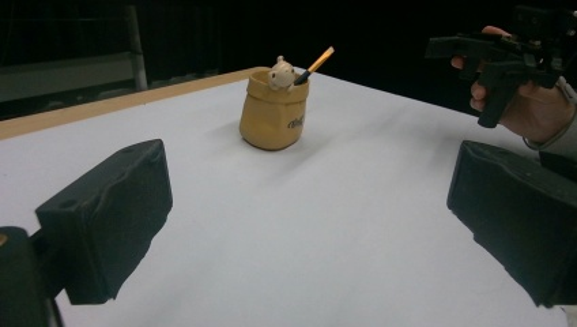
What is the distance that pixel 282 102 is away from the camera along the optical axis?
32.6 cm

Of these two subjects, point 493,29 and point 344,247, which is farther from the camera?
point 493,29

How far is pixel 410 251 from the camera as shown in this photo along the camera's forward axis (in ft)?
0.780

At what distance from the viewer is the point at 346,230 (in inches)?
9.87

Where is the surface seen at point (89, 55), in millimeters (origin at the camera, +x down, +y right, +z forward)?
(-619, -1140, 1681)

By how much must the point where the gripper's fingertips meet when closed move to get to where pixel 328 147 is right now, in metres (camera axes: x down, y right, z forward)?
(-0.026, 0.043, 0.268)

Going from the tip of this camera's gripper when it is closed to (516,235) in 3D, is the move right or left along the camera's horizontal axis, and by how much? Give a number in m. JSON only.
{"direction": "right", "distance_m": 0.045}

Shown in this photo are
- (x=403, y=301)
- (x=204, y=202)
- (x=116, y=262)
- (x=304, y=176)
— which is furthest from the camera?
(x=304, y=176)

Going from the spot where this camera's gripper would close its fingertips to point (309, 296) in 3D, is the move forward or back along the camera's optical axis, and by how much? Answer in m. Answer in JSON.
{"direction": "forward", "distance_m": 0.081}

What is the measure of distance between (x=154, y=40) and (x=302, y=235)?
2.466 metres

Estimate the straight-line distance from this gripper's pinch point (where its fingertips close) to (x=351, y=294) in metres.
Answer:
0.123

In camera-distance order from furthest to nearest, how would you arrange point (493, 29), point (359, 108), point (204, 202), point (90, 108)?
1. point (359, 108)
2. point (90, 108)
3. point (493, 29)
4. point (204, 202)

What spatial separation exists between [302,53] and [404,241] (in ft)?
3.405

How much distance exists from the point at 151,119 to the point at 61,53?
68.49 inches

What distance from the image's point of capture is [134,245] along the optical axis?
0.068 meters

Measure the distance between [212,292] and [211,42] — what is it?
2.811 m

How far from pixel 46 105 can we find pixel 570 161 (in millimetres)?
2263

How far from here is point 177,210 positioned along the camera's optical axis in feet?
0.821

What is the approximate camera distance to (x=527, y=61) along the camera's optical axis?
31.0 cm

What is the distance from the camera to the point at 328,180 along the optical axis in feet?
1.029

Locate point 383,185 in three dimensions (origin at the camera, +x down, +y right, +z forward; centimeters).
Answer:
(2.5, 10.3, 31.7)

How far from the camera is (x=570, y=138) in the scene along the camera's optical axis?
376 millimetres

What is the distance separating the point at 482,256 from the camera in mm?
240

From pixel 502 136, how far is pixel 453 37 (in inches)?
8.51

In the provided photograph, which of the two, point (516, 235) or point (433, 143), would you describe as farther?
point (433, 143)

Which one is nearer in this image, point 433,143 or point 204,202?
point 204,202

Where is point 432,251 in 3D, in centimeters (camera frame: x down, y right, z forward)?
(7.3, 11.9, 24.1)
